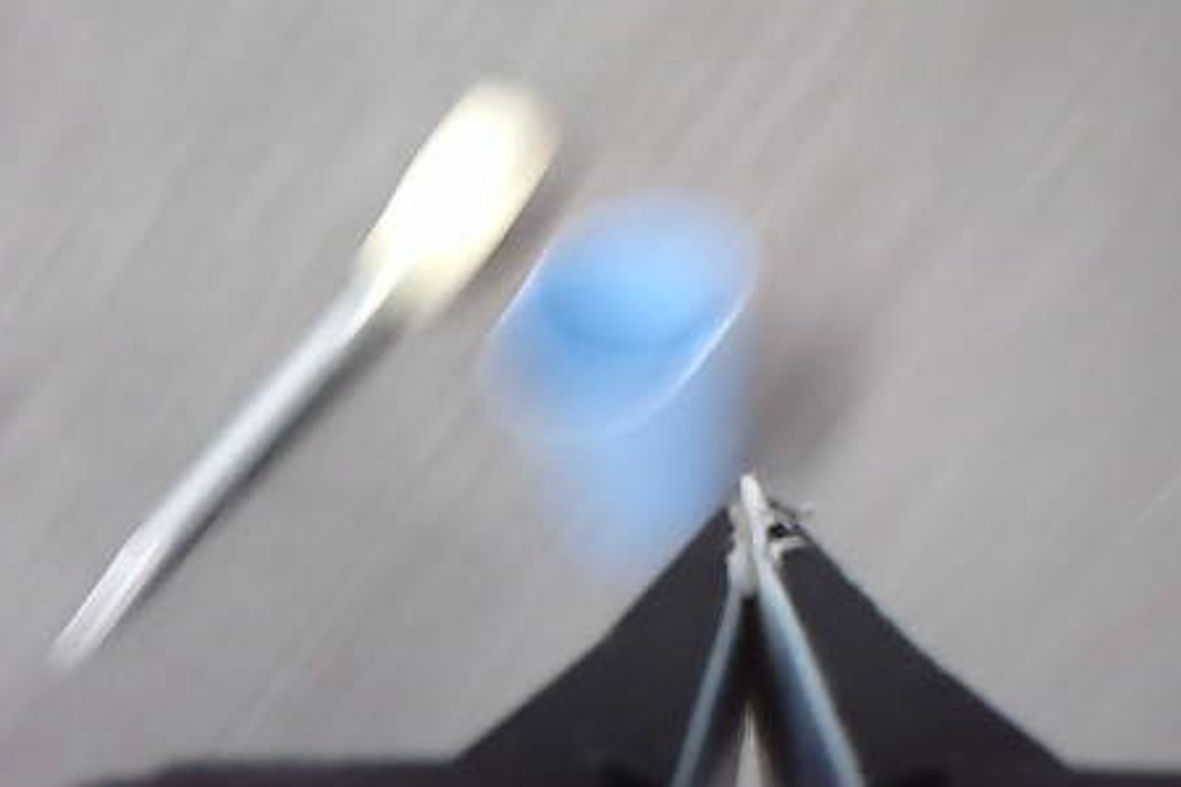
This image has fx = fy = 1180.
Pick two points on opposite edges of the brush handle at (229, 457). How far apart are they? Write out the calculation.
True size: about 21.7 cm
Endpoints: (53, 651), (387, 285)
Apparent size = sqrt((387 - 53)^2 + (651 - 285)^2) = 495 px
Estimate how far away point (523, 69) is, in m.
0.764
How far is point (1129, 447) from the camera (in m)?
0.511
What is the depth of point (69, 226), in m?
0.675
